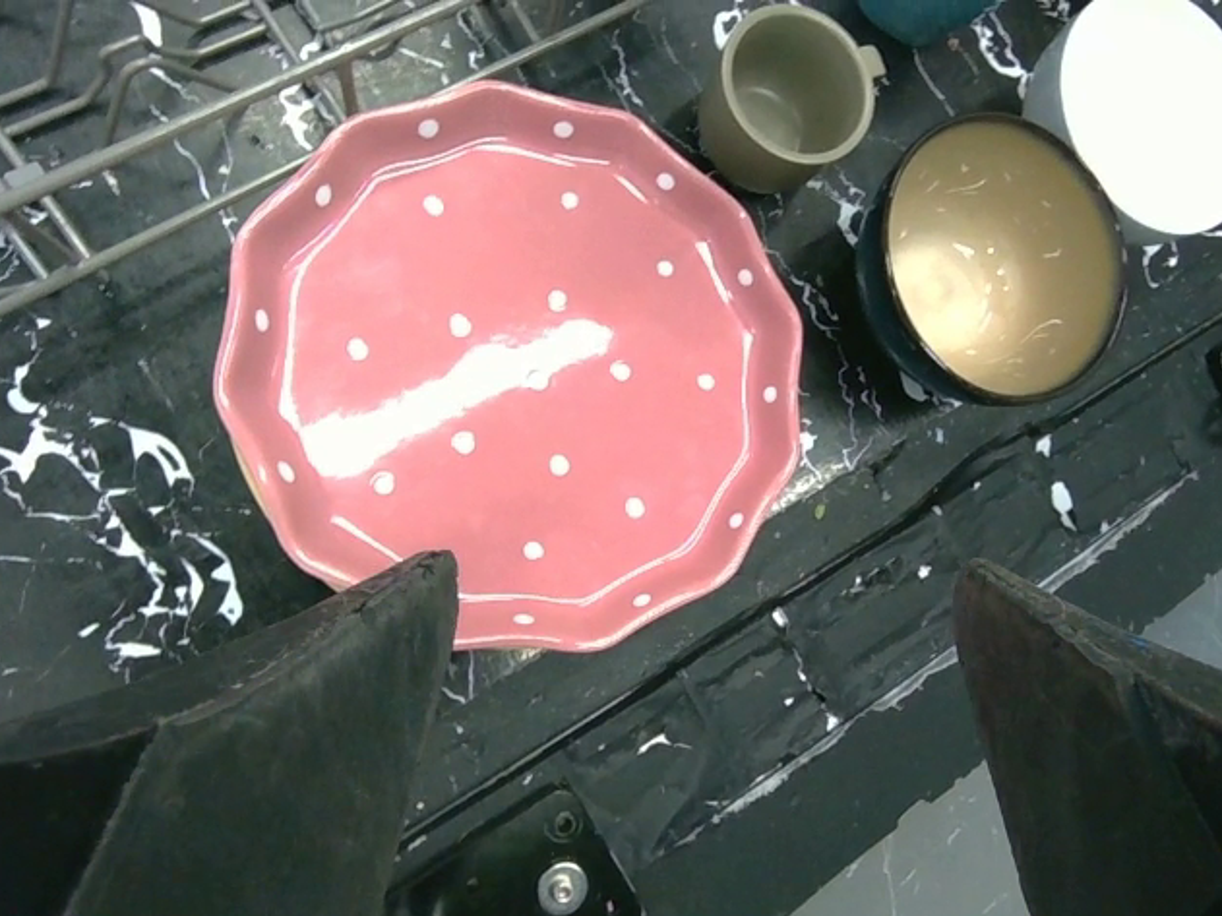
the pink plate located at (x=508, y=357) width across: 19.3 cm
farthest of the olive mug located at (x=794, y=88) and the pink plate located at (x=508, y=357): the olive mug
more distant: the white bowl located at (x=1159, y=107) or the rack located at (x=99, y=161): the white bowl
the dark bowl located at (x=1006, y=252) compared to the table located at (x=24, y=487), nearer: the table
